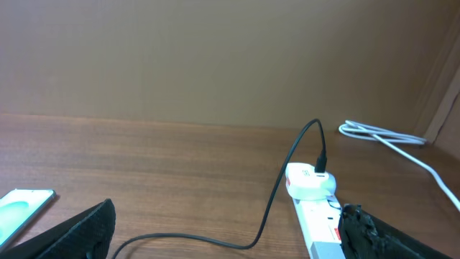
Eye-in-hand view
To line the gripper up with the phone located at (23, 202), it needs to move 11.7 inches left.
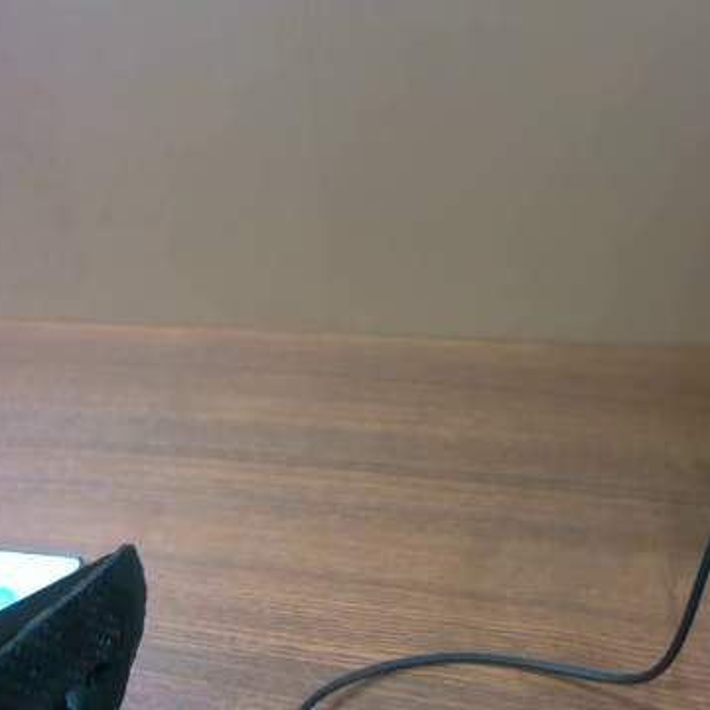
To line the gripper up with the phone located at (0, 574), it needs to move 10.0 inches left.
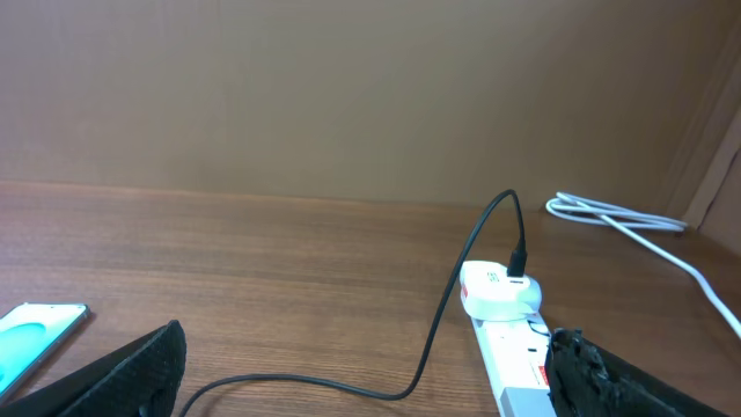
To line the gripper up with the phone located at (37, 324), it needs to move 11.6 inches left.
